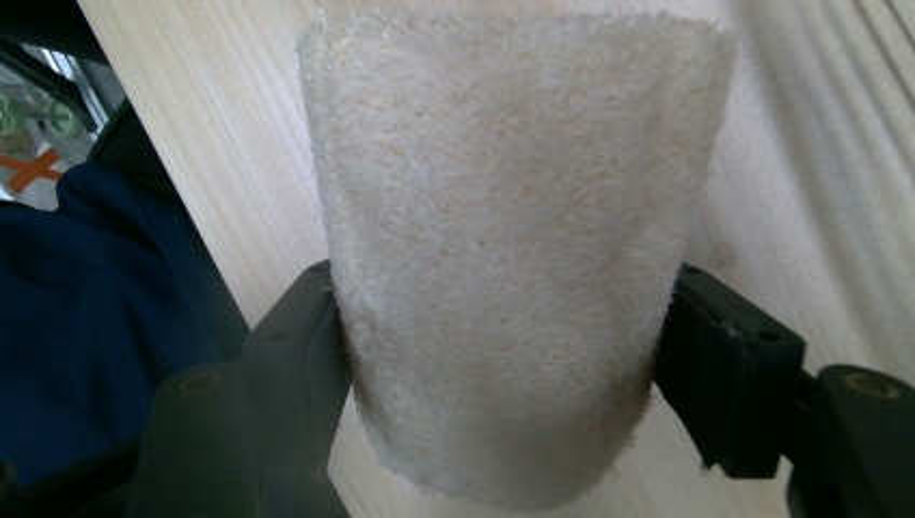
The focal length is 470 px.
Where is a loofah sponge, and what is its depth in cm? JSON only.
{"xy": [512, 134], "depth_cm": 5.2}
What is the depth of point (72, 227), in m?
0.269
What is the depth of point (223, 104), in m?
0.155
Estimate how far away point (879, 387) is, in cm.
6.2
